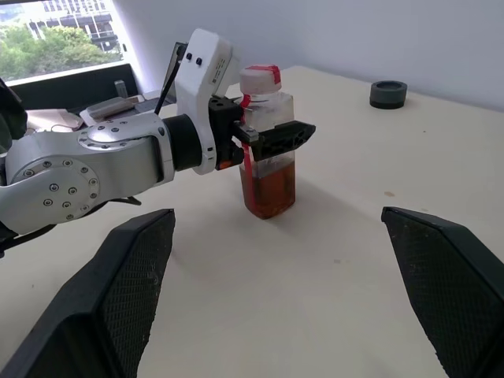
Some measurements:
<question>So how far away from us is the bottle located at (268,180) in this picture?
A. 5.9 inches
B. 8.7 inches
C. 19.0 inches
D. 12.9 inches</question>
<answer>D. 12.9 inches</answer>
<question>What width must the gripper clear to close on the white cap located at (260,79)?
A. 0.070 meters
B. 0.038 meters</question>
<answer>B. 0.038 meters</answer>
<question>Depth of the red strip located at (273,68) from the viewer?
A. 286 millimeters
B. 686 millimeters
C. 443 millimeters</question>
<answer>A. 286 millimeters</answer>
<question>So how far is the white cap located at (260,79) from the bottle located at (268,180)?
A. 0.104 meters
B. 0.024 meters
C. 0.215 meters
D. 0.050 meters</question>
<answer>A. 0.104 meters</answer>
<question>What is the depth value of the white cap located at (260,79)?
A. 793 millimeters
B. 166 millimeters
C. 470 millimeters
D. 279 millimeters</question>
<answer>D. 279 millimeters</answer>
